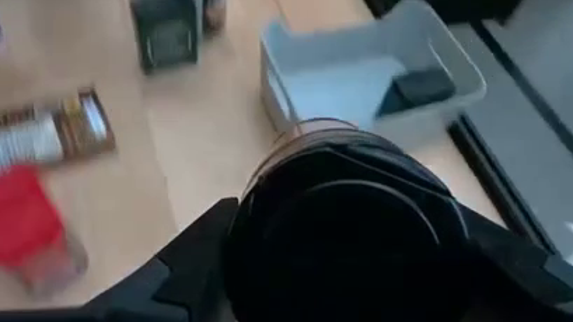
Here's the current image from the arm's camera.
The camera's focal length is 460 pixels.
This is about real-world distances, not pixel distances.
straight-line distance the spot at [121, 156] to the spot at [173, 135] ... 0.051 m
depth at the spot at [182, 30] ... 0.439 m
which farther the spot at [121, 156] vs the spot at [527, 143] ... the spot at [527, 143]
